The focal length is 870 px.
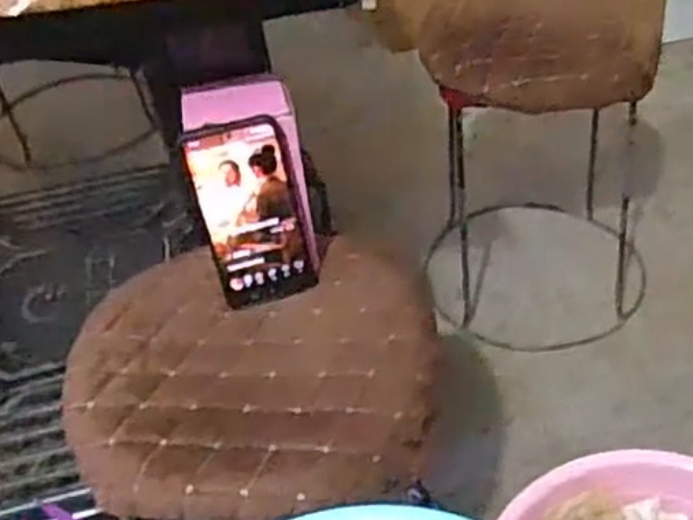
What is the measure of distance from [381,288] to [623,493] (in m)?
0.407

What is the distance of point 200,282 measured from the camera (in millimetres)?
802

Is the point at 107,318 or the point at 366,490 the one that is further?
the point at 107,318

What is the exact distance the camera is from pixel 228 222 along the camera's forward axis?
728 millimetres

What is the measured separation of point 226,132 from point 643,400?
0.823m

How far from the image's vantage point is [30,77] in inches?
69.71

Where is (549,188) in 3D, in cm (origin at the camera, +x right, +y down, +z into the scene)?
(35.7, -12.5, 148.9)

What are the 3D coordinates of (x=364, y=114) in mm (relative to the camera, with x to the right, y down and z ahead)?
(47, -306, 1873)

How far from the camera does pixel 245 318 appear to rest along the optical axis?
75.4 centimetres

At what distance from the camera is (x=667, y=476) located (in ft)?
3.030

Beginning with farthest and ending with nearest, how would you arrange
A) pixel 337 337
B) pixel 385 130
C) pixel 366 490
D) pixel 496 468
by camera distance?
1. pixel 385 130
2. pixel 496 468
3. pixel 337 337
4. pixel 366 490

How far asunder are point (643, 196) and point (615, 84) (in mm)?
549

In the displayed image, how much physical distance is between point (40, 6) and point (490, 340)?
826mm

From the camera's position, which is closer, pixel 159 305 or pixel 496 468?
pixel 159 305

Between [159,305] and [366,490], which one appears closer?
[366,490]

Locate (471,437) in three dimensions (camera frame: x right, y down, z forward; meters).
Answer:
(0.168, 0.235, 1.132)

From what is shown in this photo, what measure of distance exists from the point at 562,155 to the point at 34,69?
1.010m

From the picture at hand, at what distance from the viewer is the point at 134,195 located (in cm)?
149.8

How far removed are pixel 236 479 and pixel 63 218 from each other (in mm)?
900

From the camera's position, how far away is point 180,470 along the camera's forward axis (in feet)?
2.121

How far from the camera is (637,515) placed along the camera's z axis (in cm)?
93.1

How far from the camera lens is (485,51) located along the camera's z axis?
101.1 centimetres

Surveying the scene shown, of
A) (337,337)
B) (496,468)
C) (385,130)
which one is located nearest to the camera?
(337,337)
